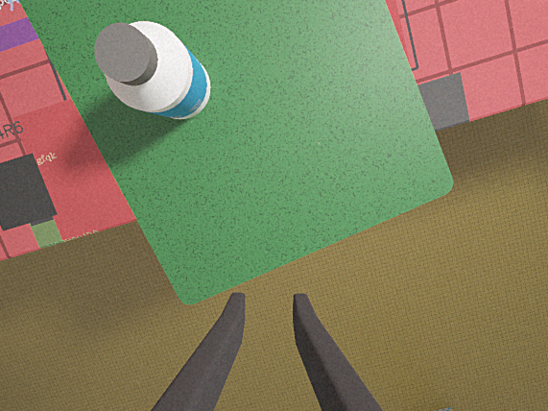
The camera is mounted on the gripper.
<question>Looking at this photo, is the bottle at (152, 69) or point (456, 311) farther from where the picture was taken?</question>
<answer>The farther one is point (456, 311).</answer>
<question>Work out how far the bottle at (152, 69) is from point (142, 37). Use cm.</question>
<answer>Straight line: 1.6 centimeters.</answer>
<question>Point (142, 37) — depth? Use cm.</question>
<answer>Roughly 17.0 centimeters from the viewpoint.</answer>
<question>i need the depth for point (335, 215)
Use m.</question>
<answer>Looks like 0.303 meters.</answer>
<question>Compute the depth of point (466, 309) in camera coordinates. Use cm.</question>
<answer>About 126.2 centimeters from the camera.</answer>
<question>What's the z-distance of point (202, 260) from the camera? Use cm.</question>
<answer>Point (202, 260) sits about 31.0 centimeters away.</answer>
